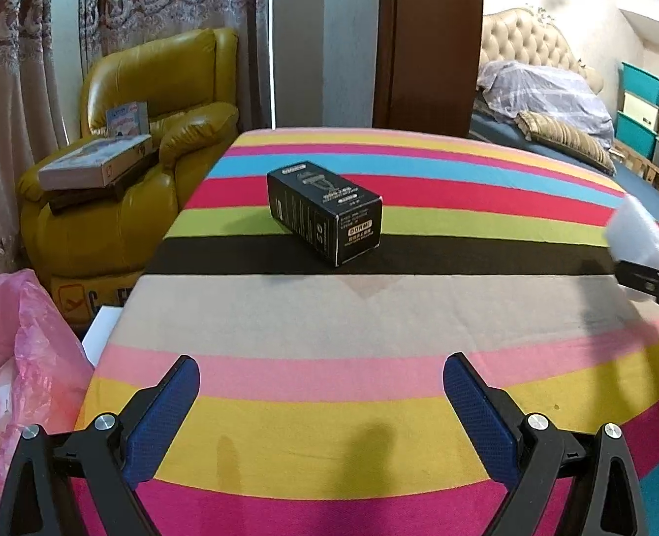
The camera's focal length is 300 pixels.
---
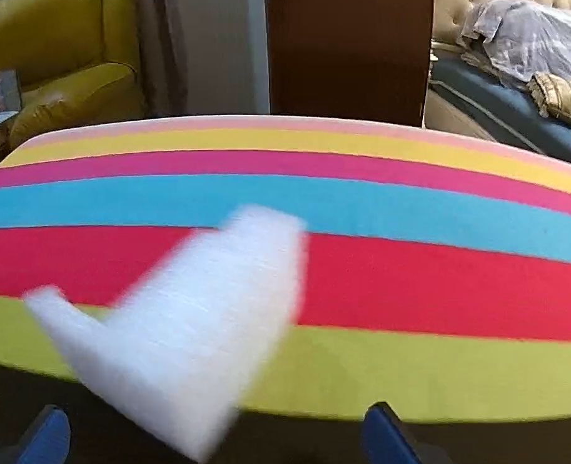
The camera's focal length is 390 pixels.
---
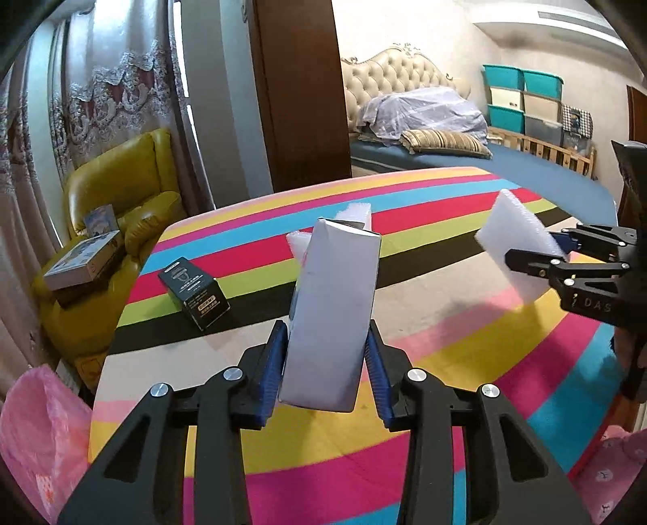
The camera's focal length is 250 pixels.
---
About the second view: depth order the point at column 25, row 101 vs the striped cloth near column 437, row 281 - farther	point at column 25, row 101
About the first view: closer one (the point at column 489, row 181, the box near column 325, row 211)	box near column 325, row 211
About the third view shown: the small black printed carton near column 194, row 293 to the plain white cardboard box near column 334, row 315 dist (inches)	5.8
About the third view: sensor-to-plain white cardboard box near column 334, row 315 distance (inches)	4.2
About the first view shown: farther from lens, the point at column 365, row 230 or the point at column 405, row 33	point at column 405, row 33
